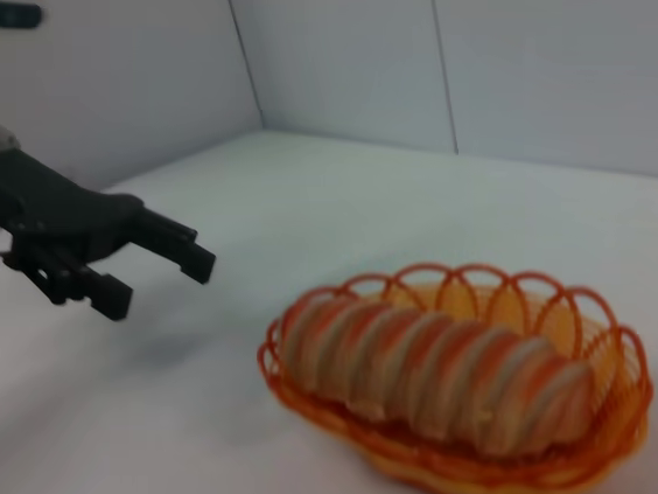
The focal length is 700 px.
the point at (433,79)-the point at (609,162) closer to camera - the point at (609,162)
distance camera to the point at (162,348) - 0.483 m
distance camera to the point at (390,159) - 0.755 m
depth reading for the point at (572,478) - 0.276 m
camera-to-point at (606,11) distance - 0.520 m
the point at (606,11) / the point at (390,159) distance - 0.284 m
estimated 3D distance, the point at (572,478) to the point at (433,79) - 0.502 m
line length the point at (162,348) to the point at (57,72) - 0.556 m
